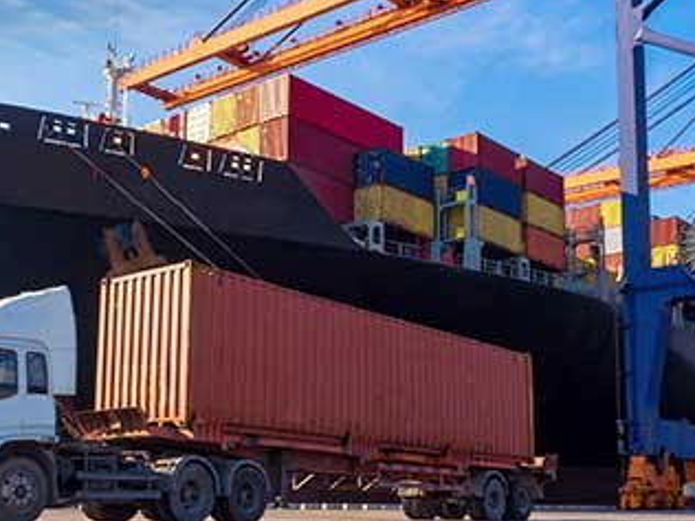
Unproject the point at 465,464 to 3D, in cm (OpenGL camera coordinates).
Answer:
(200, -348, -1932)

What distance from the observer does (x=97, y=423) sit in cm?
1541

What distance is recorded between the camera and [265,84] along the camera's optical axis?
82.3ft

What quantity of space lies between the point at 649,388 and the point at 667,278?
9.54 ft

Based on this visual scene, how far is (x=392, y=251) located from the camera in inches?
1022

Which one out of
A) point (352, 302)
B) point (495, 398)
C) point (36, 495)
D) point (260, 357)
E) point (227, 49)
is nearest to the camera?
point (36, 495)

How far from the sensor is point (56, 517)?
17.1 m

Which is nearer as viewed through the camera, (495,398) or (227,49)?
(495,398)

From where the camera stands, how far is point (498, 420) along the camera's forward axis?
20430 millimetres

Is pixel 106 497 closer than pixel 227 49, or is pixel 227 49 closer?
pixel 106 497

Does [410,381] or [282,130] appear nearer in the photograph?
[410,381]

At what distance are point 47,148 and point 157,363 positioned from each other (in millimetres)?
7024

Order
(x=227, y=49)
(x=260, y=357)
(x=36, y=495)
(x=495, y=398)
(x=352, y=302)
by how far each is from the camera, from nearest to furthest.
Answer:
(x=36, y=495) < (x=260, y=357) < (x=495, y=398) < (x=352, y=302) < (x=227, y=49)

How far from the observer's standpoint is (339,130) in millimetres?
25196

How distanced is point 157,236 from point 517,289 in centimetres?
973

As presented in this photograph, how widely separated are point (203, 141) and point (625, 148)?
38.6ft

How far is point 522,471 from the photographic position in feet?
67.5

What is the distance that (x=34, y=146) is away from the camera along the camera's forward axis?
20.4 meters

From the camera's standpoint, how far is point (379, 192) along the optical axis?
25.3 metres

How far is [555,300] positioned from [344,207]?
6.74 metres

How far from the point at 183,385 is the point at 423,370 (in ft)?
17.9

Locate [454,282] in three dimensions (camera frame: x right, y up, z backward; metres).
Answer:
(2.40, -0.50, -25.67)

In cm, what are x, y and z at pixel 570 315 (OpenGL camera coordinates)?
(574, -142, -2947)
